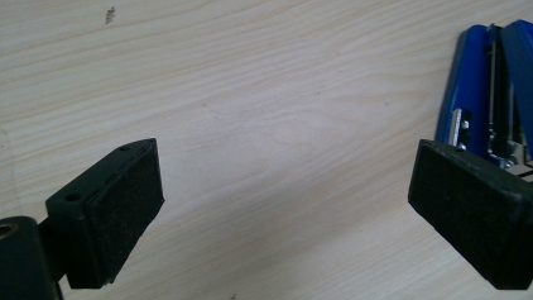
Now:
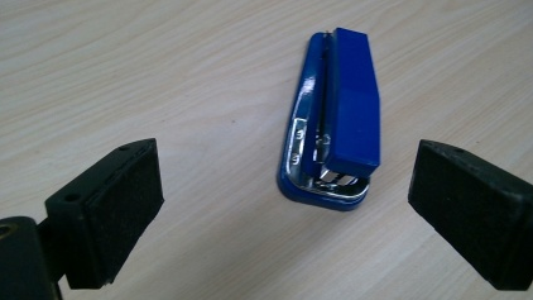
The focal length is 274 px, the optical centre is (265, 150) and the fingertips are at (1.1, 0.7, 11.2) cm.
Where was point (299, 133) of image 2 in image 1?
[465, 123]
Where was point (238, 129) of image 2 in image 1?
[391, 112]
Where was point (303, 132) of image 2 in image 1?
[466, 123]
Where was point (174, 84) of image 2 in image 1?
[328, 59]
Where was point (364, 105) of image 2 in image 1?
out of view
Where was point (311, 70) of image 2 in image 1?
[470, 62]
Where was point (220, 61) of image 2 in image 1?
[372, 42]
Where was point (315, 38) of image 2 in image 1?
[473, 30]
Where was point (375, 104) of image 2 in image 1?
out of view
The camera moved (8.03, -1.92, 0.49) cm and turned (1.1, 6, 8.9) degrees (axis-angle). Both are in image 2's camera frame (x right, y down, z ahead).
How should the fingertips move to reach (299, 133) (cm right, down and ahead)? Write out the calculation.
In image 1: (465, 123)
Lens distortion: small
Corrected for the turn = (465, 123) rotated by (-1.1, -6, -8.9) degrees = (418, 103)
Disparity in x = 418 - 299 = 119 px
Pixels from centre = 418 - 265 = 153 px
Depth = (focal length · move right - pixels from centre · move ahead) / disparity = (274 · 8.03 - 153 · 0.49) / 119 = (2200.22 - 74.97) / 119 = 2125.25 / 119 = 17.9 cm
Right of the camera = (x - centre x) · depth / focal length = (299 - 265) · 17.9 / 274 = 2.2 cm
Down from the camera = (y - centre y) · depth / focal length = (133 - 150) · 17.9 / 274 = -1.1 cm
Offset = (right, down, depth) - fingertips = (2.2, -1.1, 17.9) - (1.1, 0.7, 11.2) = (1.1, -1.8, 6.7) cm
Between the fingers? no
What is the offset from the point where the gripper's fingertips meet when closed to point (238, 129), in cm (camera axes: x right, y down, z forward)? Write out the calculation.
In image 1: (391, 112)
Lens distortion: small
Corrected for the turn = (391, 112) rotated by (-1.1, -6, -8.9) degrees = (351, 103)
Disparity in x = 351 - 238 = 113 px
Pixels from centre = 351 - 265 = 86 px
Depth = (focal length · move right - pixels from centre · move ahead) / disparity = (274 · 8.03 - 86 · 0.49) / 113 = (2200.22 - 42.14) / 113 = 2158.08 / 113 = 19.1 cm
Right of the camera = (x - centre x) · depth / focal length = (238 - 265) · 19.1 / 274 = -1.9 cm
Down from the camera = (y - centre y) · depth / focal length = (129 - 150) · 19.1 / 274 = -1.5 cm
Offset = (right, down, depth) - fingertips = (-1.9, -1.5, 19.1) - (1.1, 0.7, 11.2) = (-3.0, -2.2, 7.9) cm
Between the fingers? no
